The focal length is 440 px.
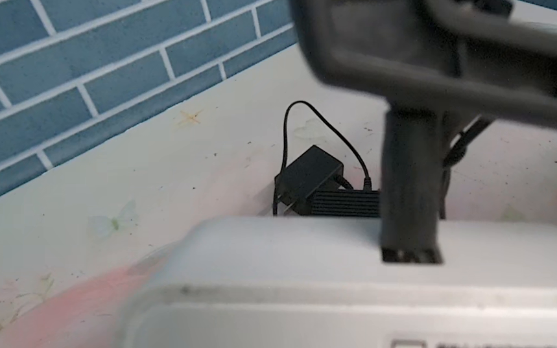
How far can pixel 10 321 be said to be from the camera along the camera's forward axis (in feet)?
1.14

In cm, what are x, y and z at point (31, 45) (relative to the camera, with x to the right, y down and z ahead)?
(-21.6, -10.5, 46.6)

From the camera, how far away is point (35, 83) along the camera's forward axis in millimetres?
479

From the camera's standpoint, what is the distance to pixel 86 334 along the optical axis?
325mm

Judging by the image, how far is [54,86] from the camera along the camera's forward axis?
1.606 ft

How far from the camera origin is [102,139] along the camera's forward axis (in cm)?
53.7

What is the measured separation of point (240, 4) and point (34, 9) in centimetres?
21.1

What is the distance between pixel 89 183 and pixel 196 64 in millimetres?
192

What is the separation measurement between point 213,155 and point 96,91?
0.15 meters

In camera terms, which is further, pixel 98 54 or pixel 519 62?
pixel 98 54

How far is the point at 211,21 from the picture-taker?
1.828 feet

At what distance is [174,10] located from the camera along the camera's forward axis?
0.53 m

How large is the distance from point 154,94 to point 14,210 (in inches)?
7.27

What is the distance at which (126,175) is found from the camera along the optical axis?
450 mm

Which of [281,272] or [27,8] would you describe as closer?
[281,272]

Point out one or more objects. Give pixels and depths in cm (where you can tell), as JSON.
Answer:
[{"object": "black plug", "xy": [411, 186]}, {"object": "black power adapter", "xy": [310, 173], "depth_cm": 36.3}]

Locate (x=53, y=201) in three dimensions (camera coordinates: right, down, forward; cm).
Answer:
(-19.7, 2.7, 44.3)

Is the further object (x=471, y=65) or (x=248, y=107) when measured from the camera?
(x=248, y=107)
